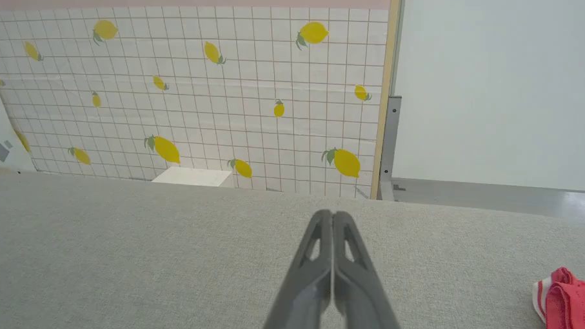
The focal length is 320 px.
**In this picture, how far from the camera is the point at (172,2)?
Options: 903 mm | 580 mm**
903 mm

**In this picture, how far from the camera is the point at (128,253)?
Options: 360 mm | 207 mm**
360 mm

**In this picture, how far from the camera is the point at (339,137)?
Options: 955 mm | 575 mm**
955 mm

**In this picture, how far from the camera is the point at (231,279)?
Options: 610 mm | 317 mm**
317 mm

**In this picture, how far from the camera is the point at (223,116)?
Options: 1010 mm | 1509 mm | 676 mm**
1010 mm

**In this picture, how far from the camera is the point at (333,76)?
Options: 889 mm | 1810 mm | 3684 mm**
889 mm

